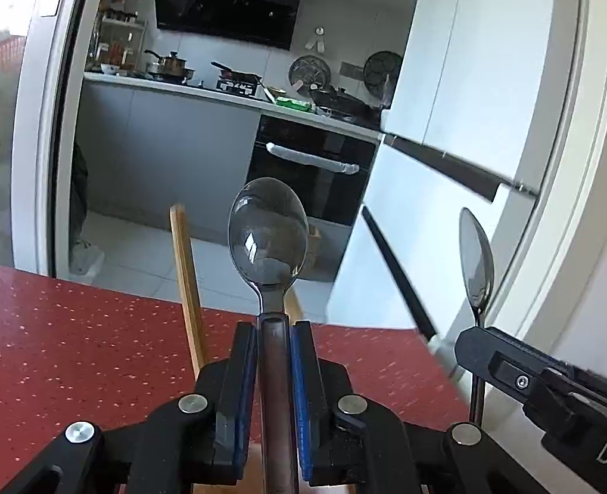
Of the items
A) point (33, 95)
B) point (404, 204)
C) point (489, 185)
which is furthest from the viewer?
point (404, 204)

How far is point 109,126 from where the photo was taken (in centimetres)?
164.6

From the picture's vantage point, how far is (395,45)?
1.98 meters

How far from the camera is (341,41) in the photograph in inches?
77.55

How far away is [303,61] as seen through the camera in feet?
6.58

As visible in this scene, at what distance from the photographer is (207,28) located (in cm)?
187.1

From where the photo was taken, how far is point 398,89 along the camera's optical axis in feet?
3.86

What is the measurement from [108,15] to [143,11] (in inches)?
9.19

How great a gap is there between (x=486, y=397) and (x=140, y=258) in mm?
1512

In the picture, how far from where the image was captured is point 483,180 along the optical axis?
0.55 meters

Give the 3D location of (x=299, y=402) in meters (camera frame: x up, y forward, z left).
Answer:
(-0.036, 0.080, 0.001)

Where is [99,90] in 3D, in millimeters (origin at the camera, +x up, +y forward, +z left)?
(815, 1573, 1048)

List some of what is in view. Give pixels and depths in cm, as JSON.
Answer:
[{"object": "wooden chopstick", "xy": [187, 283], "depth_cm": 13.0}, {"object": "steel spoon", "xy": [267, 241], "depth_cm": 13.2}, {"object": "white fridge", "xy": [479, 98], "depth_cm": 59.8}]

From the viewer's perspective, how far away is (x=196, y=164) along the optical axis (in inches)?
68.98

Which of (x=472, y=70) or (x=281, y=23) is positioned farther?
(x=281, y=23)

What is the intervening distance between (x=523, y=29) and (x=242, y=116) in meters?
1.42

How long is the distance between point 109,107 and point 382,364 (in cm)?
182.3

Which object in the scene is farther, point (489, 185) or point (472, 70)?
point (472, 70)
